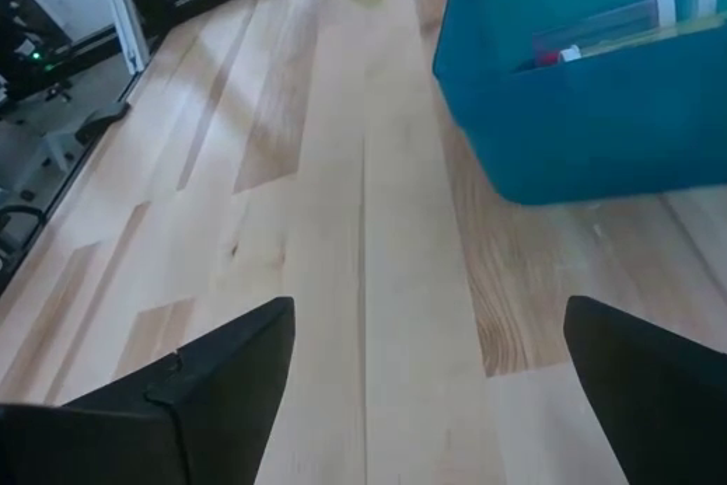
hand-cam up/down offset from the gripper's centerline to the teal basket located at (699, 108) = 43mm up.
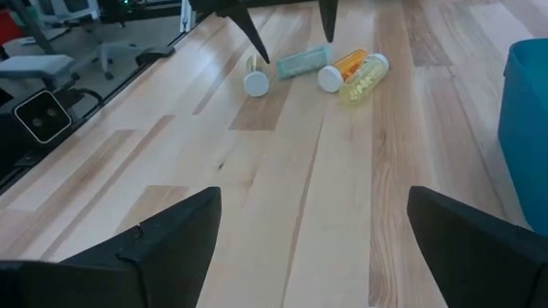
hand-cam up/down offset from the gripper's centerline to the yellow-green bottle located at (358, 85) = 1mm up.
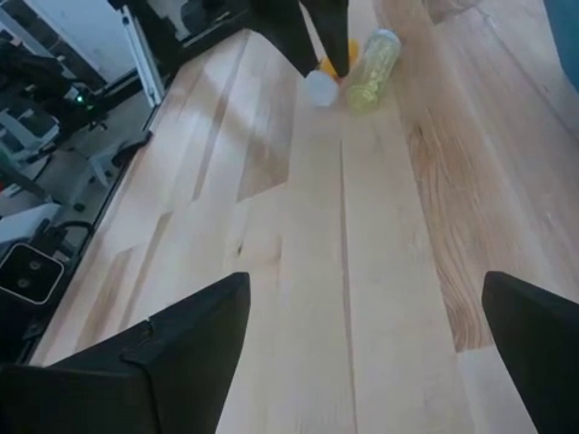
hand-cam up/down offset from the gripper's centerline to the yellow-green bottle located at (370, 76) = 53mm up.
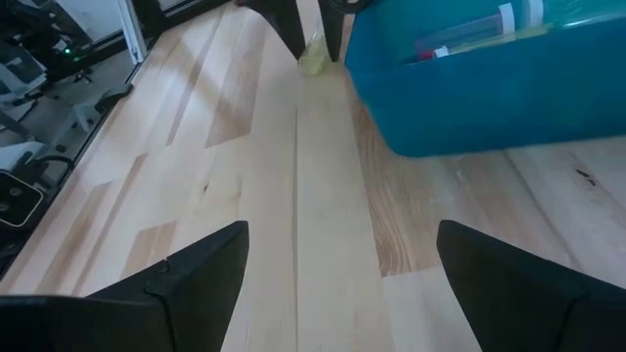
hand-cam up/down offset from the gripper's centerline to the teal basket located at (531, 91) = 43mm up.
